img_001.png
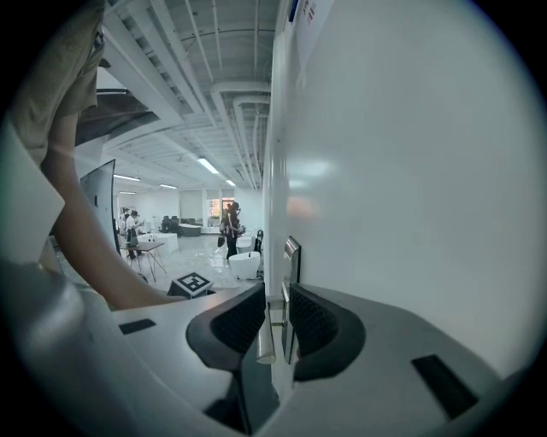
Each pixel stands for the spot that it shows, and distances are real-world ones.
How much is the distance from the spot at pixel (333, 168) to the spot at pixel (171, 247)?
roughly 5.04 m
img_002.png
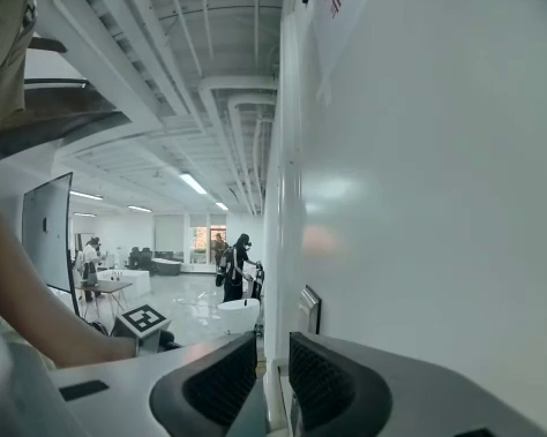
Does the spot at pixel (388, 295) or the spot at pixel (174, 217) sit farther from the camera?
the spot at pixel (174, 217)
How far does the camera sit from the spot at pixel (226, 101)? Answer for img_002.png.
roughly 1.26 m
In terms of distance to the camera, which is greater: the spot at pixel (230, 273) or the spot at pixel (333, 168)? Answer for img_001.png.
the spot at pixel (230, 273)
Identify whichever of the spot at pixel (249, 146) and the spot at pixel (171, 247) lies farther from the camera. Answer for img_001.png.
the spot at pixel (171, 247)
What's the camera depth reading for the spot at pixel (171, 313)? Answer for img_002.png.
roughly 2.78 m
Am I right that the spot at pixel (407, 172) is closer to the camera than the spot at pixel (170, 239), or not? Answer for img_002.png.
yes
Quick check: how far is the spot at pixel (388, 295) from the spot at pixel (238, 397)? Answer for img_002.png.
roughly 0.11 m
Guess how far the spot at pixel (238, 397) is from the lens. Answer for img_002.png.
roughly 0.06 m
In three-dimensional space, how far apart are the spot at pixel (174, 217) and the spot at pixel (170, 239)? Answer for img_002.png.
roughly 0.60 m
